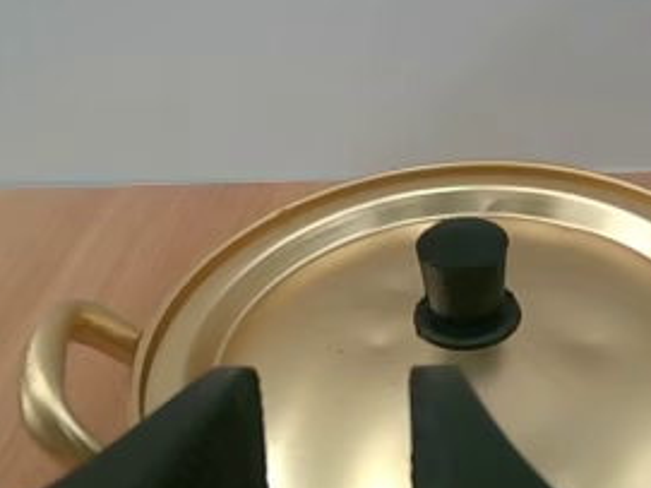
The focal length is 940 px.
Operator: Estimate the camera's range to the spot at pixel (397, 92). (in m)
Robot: 0.421 m.
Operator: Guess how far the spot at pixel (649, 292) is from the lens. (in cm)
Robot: 24.2 cm.
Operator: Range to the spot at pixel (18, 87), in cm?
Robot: 45.7 cm.
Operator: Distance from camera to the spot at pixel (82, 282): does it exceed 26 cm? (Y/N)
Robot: Y.
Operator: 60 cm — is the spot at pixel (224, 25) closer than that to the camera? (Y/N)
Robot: Y.
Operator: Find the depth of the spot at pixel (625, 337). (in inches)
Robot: 8.9 in.
